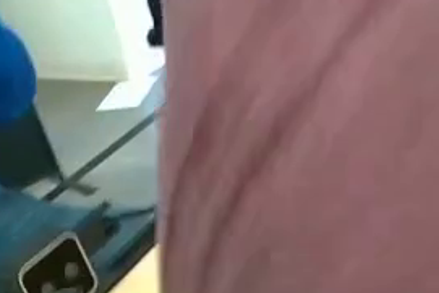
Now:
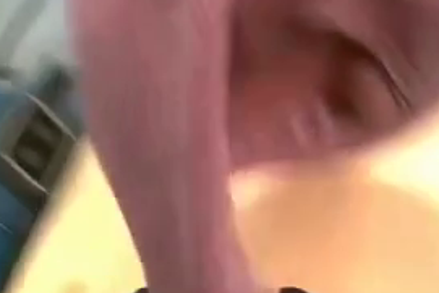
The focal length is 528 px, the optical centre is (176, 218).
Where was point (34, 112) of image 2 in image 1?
[67, 245]
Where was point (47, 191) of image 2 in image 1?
out of view
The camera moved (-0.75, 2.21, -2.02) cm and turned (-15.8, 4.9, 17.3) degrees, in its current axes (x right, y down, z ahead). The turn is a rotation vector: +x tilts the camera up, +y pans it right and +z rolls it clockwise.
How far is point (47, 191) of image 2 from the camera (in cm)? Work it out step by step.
Same point in image 1: out of view, so can't triangulate
Estimated depth ≈ 31.8 cm
